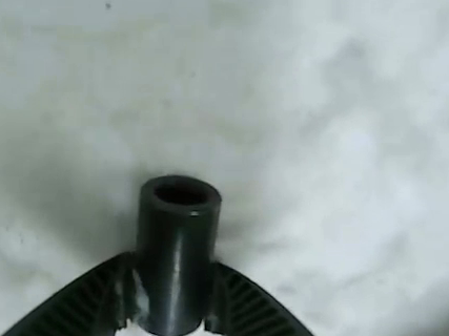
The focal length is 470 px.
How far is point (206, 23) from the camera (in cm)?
9.0
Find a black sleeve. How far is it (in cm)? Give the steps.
Position in the image: (178, 234)
Endpoints: (135, 252), (212, 260)
Size in the image = √((212 − 135)² + (260 − 252)²) = 77 px
Real size ≈ 1.7 cm
Distance = focal length × real size ÷ size in the image = 470 × 1.7 ÷ 77 = 10.4 cm
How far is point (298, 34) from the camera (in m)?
0.09
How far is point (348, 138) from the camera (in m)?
0.10
